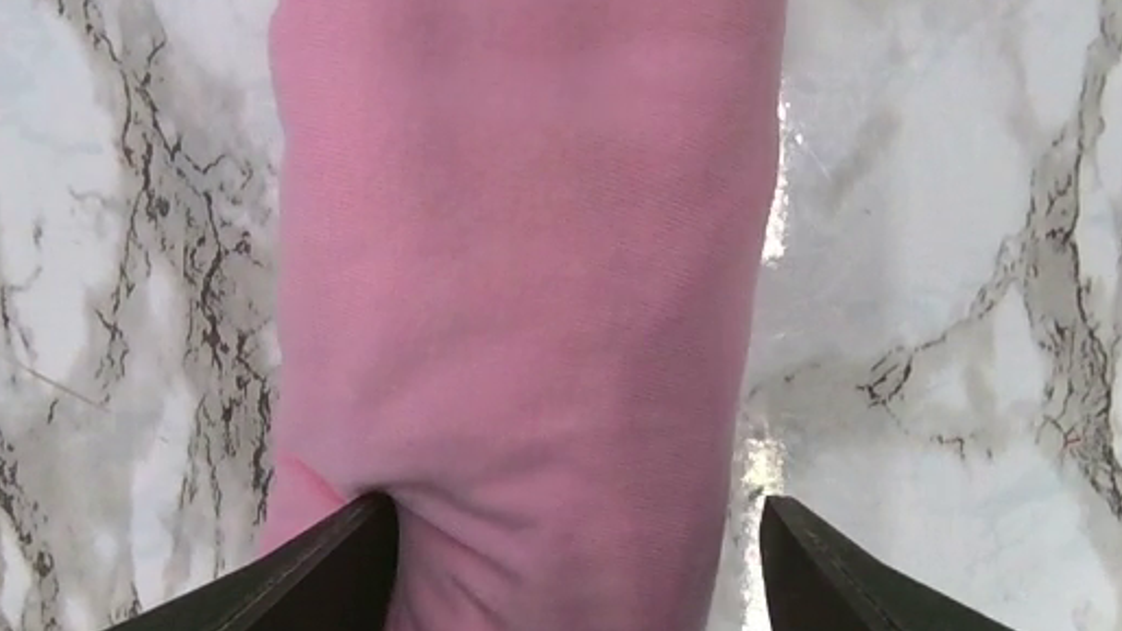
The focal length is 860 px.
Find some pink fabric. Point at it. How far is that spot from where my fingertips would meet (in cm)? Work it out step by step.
Where the fingertips would meet: at (578, 518), depth: about 14.9 cm
Pink fabric: at (529, 62), depth: about 11.7 cm
Forward = object depth - fingertip depth = 11.7 - 14.9 = -3.2 cm
Right of the fingertips: about -0.5 cm
Down from the fingertips: about -6.6 cm
Straight-line distance = sqrt(forward^2 + right^2 + down^2) = sqrt((-3.2)^2 + (-0.5)^2 + (-6.6)^2) = 7.4 cm
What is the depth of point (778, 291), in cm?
17.7
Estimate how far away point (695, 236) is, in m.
0.12
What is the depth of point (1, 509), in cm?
16.3
